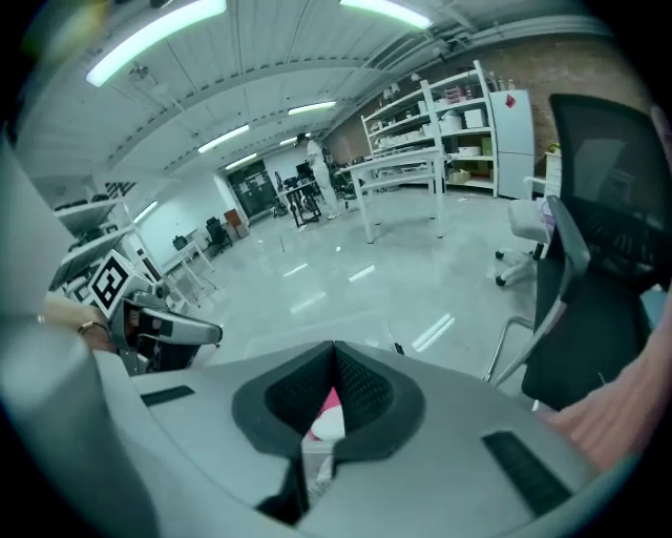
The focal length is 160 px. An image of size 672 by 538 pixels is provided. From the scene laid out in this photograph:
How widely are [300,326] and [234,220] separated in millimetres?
4977

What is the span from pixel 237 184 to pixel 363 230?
5.95 meters

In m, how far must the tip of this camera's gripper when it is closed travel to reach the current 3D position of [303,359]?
0.03

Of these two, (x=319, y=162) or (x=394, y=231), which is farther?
(x=319, y=162)

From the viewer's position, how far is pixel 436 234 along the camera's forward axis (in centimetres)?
143.2

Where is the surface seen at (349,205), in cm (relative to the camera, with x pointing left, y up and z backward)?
(-28.4, 139.1, -352.7)

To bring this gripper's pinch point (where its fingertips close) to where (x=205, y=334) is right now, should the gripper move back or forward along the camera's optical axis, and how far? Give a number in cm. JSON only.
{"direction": "forward", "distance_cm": 4.3}

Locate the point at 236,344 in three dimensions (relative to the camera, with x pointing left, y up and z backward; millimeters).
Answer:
(793, -622, -1065)

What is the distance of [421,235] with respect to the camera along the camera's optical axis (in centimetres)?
150.3

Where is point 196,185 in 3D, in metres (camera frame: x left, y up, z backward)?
(4.534, 2.604, -3.830)

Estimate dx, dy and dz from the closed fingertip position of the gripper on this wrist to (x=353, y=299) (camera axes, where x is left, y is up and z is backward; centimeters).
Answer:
(-12.4, -18.9, -99.9)

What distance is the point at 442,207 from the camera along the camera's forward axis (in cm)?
121.6

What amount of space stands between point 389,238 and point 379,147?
10.319ft

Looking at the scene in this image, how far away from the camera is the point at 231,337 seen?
3.752 feet

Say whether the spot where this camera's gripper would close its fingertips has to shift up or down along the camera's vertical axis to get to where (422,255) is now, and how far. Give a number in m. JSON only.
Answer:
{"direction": "up", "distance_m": 0.136}

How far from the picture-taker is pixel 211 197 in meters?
4.25

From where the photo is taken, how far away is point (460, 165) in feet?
7.03

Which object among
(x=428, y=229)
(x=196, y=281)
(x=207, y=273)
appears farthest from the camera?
(x=207, y=273)

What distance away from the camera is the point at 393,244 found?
1.54 meters

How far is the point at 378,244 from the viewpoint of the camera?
5.377 ft

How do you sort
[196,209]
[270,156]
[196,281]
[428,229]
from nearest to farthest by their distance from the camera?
[428,229]
[196,281]
[196,209]
[270,156]

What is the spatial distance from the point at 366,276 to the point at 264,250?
221.4cm

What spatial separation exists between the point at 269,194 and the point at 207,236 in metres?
2.79

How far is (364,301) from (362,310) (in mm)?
83

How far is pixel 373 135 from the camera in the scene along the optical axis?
3293 mm

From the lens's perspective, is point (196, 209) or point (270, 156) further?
point (270, 156)
